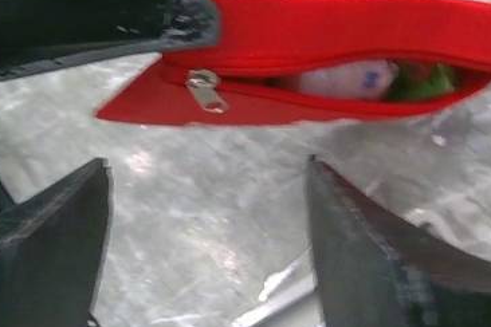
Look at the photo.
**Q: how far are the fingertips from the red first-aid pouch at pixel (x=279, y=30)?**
0.059m

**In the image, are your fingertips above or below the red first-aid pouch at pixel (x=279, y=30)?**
below

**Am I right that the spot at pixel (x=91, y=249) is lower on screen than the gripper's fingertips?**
yes

